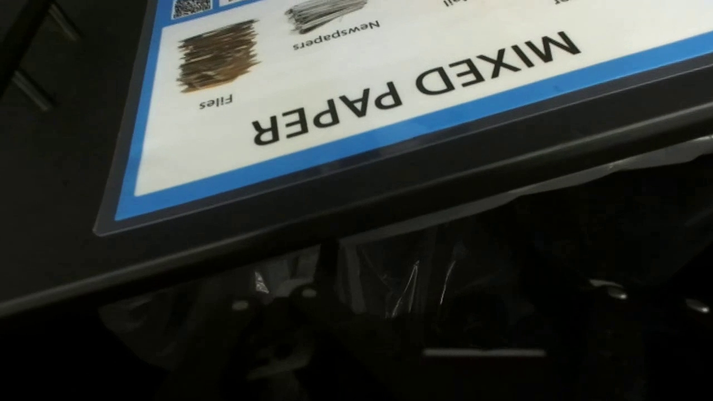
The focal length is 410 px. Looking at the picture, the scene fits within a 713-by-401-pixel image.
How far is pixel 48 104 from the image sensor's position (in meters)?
0.228

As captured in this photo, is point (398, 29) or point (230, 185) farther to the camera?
point (398, 29)

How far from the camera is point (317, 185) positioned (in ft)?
0.525

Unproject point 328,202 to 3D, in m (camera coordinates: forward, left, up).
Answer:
(0.155, 0.011, 0.000)

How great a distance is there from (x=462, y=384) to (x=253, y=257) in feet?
0.344

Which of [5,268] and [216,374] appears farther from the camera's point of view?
[5,268]

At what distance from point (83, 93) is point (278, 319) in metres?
0.201

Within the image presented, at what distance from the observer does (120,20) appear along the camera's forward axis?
280mm

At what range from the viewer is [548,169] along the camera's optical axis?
0.507 ft

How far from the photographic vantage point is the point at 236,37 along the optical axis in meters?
0.238

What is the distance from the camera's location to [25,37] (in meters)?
0.230

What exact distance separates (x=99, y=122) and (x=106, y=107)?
0.040 feet

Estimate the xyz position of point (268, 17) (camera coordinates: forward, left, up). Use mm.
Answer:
(245, 54, 111)

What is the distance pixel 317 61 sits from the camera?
20.8 centimetres

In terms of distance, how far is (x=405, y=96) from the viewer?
0.180 metres

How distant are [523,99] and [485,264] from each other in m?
0.387

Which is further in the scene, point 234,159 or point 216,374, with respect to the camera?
point 234,159

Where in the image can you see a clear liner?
[401, 272]
